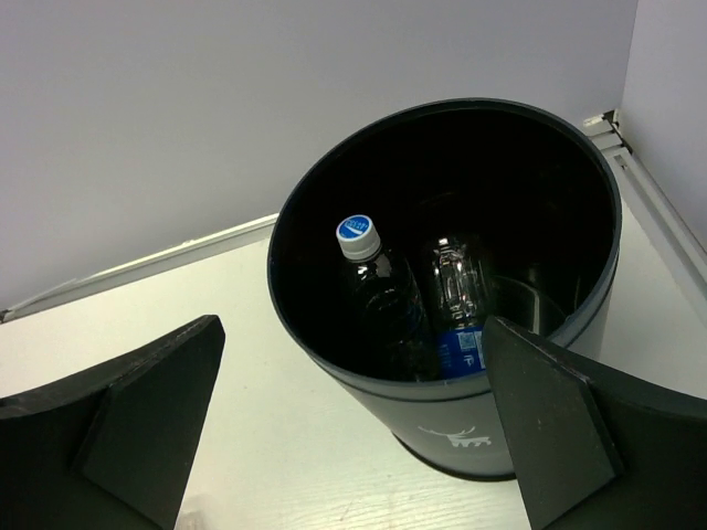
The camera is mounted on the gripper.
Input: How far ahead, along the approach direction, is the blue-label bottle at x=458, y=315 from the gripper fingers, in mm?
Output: It's 150 millimeters.
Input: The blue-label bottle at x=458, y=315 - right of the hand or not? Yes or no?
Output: yes
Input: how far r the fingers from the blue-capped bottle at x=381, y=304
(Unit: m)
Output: It measures 0.213 meters.
